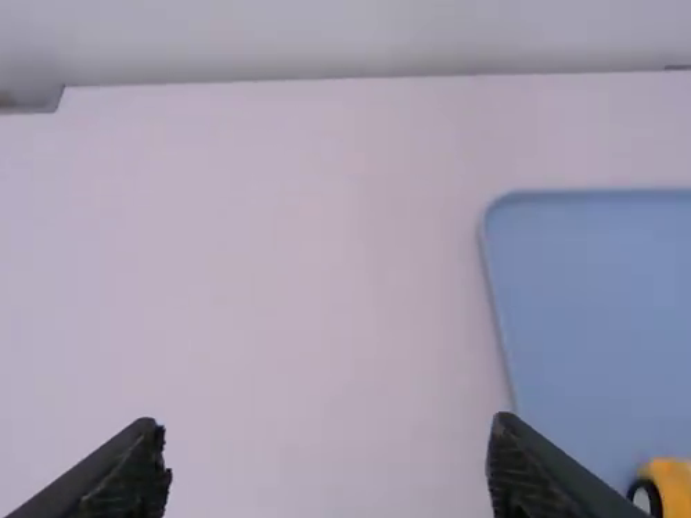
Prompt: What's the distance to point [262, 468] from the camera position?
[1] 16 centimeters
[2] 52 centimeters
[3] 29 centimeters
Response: 3

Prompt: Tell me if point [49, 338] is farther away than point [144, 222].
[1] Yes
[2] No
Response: 2

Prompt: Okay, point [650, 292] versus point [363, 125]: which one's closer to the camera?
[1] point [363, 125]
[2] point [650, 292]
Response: 2

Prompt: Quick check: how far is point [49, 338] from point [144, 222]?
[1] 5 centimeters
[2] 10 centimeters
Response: 2

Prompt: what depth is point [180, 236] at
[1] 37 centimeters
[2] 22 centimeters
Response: 1

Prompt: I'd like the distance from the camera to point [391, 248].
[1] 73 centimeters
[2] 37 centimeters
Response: 2

